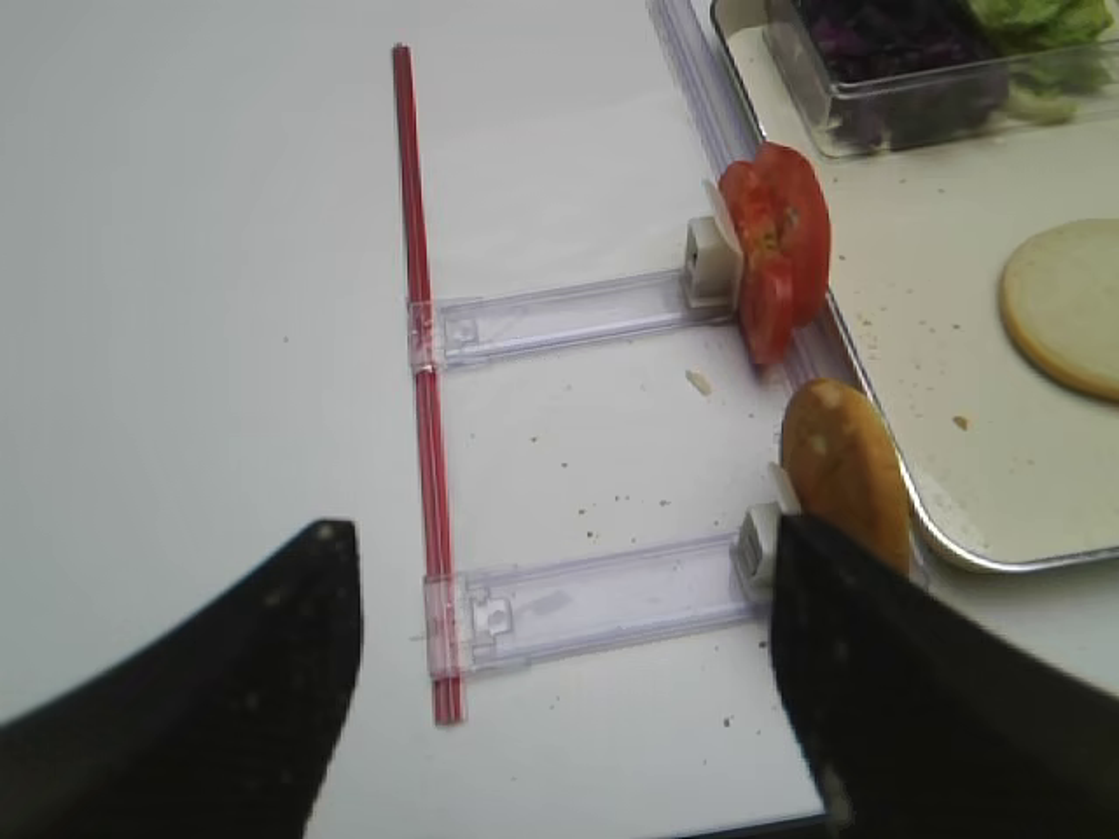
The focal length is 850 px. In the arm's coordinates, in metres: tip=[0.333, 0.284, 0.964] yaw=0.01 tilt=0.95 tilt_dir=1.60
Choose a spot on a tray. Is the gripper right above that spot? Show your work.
Tray: pixel (1007, 455)
Spot straight below the gripper: (583, 792)
Gap right in the image: about 0.177 m
Gap up in the image: about 0.121 m
Image right, in the arm's axes = (cos(yaw), sin(yaw)) = (cos(0.01), sin(0.01)) = (1.000, 0.010)
Image up, in the arm's axes = (-sin(yaw), cos(yaw)) = (-0.010, 1.000)
Move = gap right * image right + gap up * image up = 0.177 * (1.000, 0.010) + 0.121 * (-0.010, 1.000) = (0.176, 0.123) m
Goal = tip + move = (0.333, 0.284) + (0.176, 0.123) = (0.509, 0.407) m
Length of the move = sqrt(0.176^2 + 0.123^2) = 0.215 m
Lined up (within 0.02 m)? 0.215 >= 0.02, so no
